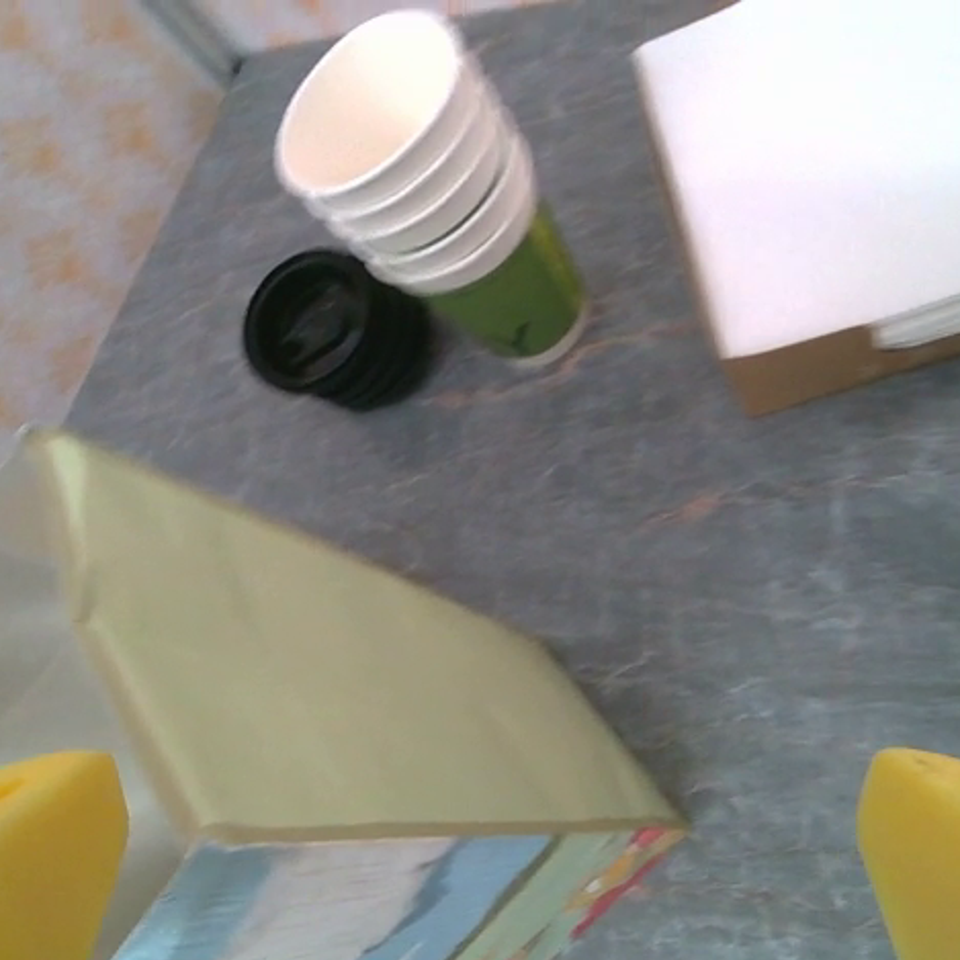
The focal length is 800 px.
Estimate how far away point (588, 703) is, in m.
0.366
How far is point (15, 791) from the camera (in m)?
0.078
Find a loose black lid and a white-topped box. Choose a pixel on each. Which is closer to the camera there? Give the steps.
Loose black lid: at (336, 328), depth: about 47.2 cm
White-topped box: at (889, 185), depth: about 33.6 cm
Compare the depths: 33.6 < 47.2
Closer: white-topped box
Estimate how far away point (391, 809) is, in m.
0.156
